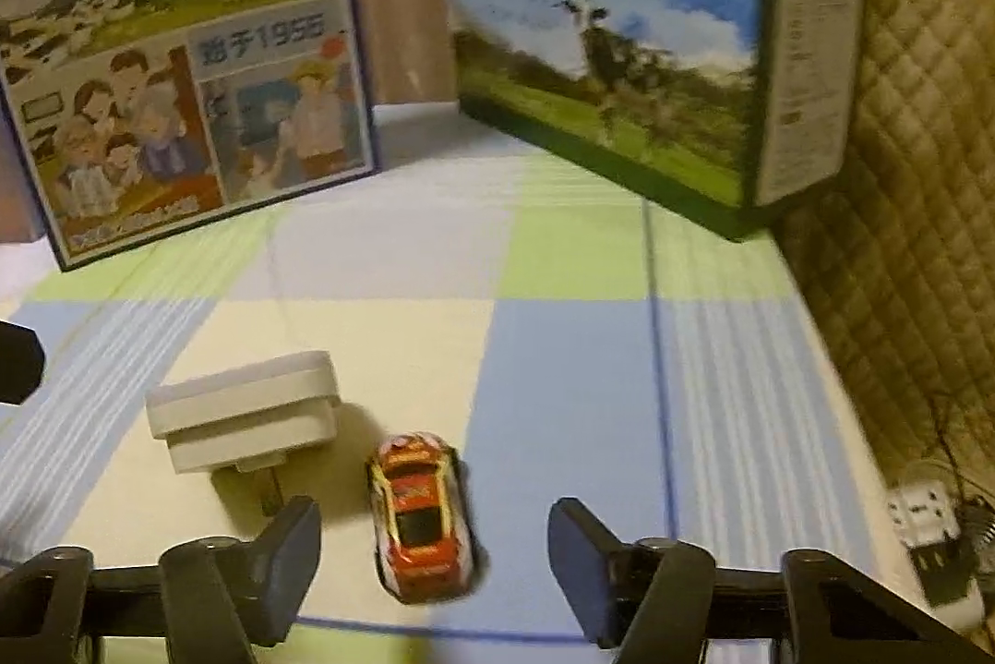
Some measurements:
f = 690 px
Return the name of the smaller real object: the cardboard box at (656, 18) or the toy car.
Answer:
the toy car
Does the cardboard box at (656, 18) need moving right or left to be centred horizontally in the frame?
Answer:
left
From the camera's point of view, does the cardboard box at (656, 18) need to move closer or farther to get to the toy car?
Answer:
closer
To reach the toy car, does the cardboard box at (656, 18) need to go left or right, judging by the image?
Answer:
left
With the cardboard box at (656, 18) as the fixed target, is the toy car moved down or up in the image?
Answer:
up
